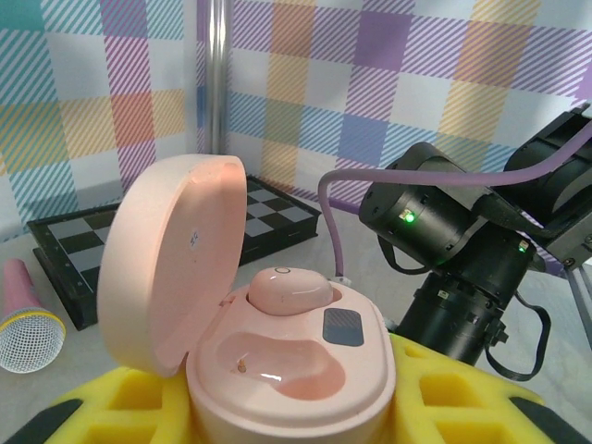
1. how wide is the pink earbud seen at (280,290), more than 0.96 in? Reply YES or NO.
NO.
2. Which sits in front relative to the camera, the pink earbud seen at (280,290) or the toy microphone seen at (31,332)?
The pink earbud.
3. Could you tell me how long the pink earbud seen at (280,290) is in the real world, in inches?
Approx. 0.8 in.
